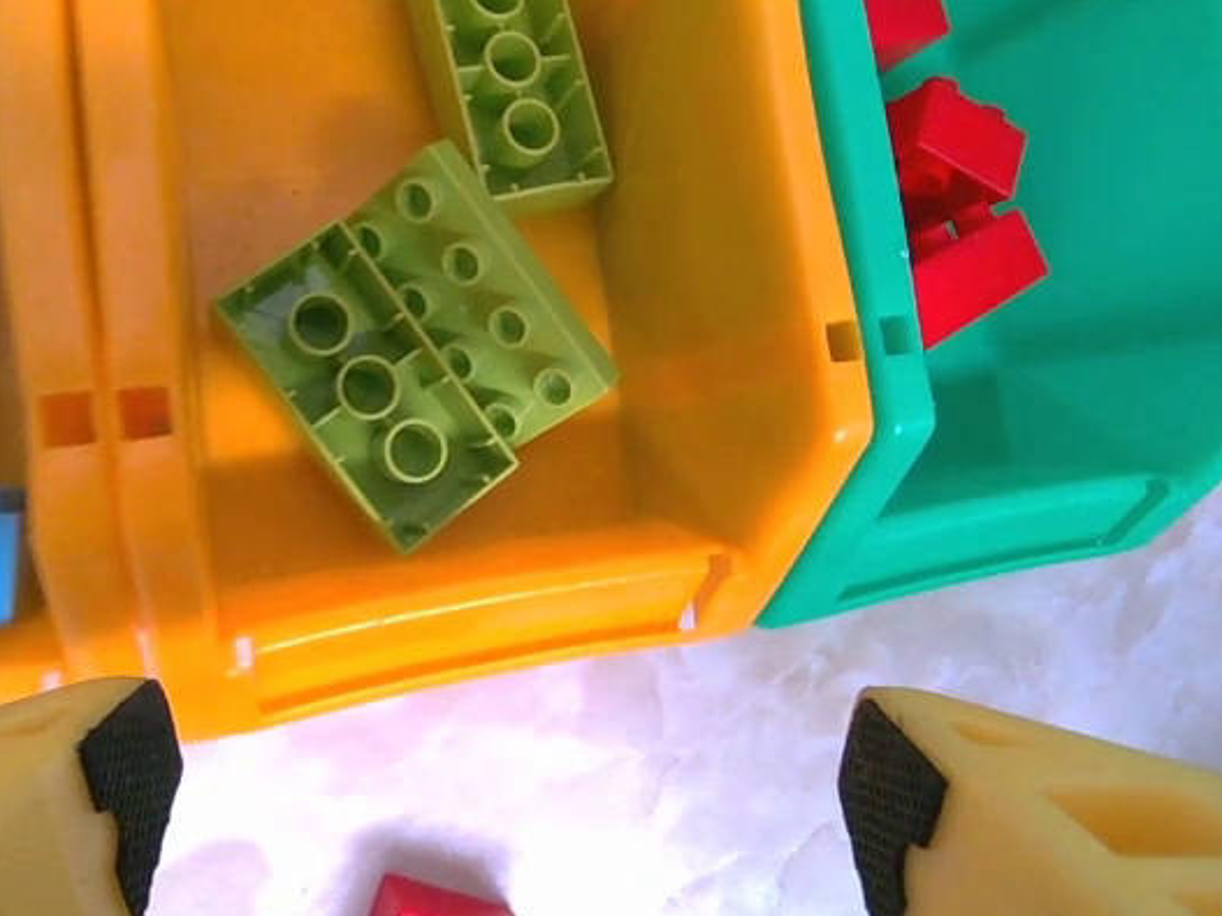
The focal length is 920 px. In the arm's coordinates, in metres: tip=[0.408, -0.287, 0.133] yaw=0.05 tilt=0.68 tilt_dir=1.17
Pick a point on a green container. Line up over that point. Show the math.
Green container: at (979, 527)
Spot straight below the gripper: (368, 643)
Error right in the image ≈ 0.142 m
Error up in the image ≈ 0.021 m
Image right, in the arm's axes = (cos(yaw), sin(yaw)) = (cos(0.05), sin(0.05)) = (0.999, 0.050)
Image up, in the arm's axes = (-sin(yaw), cos(yaw)) = (-0.050, 0.999)
Move = error right × image right + error up × image up = 0.142 × (0.999, 0.050) + 0.021 × (-0.050, 0.999) = (0.141, 0.028) m
Goal = tip + move = (0.408, -0.287) + (0.141, 0.028) = (0.549, -0.259) m
Length of the move = √(0.141² + 0.028²) = 0.144 m
Lined up before moving (within 0.02 m)? 0.144 ≥ 0.02, so no
